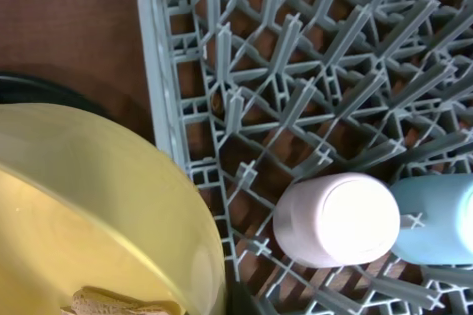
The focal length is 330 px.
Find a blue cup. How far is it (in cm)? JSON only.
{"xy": [465, 217], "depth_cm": 20.5}
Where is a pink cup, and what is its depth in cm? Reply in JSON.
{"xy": [336, 220], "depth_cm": 20.0}
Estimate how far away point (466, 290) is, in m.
0.294
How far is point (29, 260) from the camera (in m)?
0.129
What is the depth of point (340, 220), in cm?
20.1
